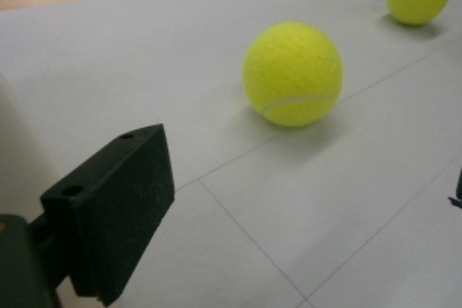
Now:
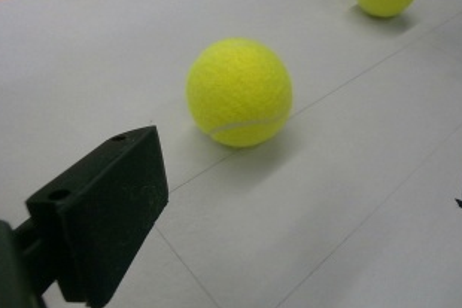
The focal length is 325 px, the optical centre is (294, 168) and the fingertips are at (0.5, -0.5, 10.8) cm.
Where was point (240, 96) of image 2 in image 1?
[300, 69]
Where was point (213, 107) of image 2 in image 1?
[273, 81]
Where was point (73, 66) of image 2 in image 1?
[129, 56]
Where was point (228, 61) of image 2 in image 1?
[289, 38]
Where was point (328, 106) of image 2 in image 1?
[369, 97]
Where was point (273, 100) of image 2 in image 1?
[328, 77]
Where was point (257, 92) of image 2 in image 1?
[315, 68]
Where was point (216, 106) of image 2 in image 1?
[276, 79]
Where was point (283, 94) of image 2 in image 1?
[337, 73]
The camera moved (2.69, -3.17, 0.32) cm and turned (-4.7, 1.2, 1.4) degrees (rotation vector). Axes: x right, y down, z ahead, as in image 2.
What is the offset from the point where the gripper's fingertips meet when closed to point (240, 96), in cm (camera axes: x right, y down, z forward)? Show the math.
In image 1: (300, 69)
Lens distortion: small
Corrected for the turn = (300, 69) rotated by (4.7, -1.2, -1.4) degrees = (290, 39)
Parallax in y = 39 - 96 = -57 px
Pixels from centre = 39 - 168 = -129 px
Depth = (focal length × move down - pixels from centre × move ahead) / parallax = (325 × (-3.17) - (-129) × 0.32) / (-57) = (-1030.25 - (-41.28)) / (-57) = -988.97 / (-57) = 17.4 cm
Right of the camera = (x - centre x) × depth / focal length = (240 - 294) × 17.4 / 325 = -2.9 cm
Down from the camera = (y - centre y) × depth / focal length = (96 - 168) × 17.4 / 325 = -3.9 cm
From the fingertips = (right, down, depth) - fingertips = (-2.9, -3.9, 17.4) - (0.5, -0.5, 10.8) = (-3.4, -3.4, 6.6) cm
If I closed now, would that point be between the fingertips? no
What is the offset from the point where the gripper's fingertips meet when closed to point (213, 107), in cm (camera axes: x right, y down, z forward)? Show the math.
In image 1: (273, 81)
Lens distortion: small
Corrected for the turn = (273, 81) rotated by (4.7, -1.2, -1.4) degrees = (263, 52)
Parallax in y = 52 - 107 = -55 px
Pixels from centre = 52 - 168 = -116 px
Depth = (focal length × move down - pixels from centre × move ahead) / parallax = (325 × (-3.17) - (-116) × 0.32) / (-55) = (-1030.25 - (-37.12)) / (-55) = -993.13 / (-55) = 18.1 cm
Right of the camera = (x - centre x) × depth / focal length = (213 - 294) × 18.1 / 325 = -4.5 cm
Down from the camera = (y - centre y) × depth / focal length = (107 - 168) × 18.1 / 325 = -3.4 cm
From the fingertips = (right, down, depth) - fingertips = (-4.5, -3.4, 18.1) - (0.5, -0.5, 10.8) = (-5.0, -2.9, 7.3) cm
If I closed now, would that point be between the fingertips? no
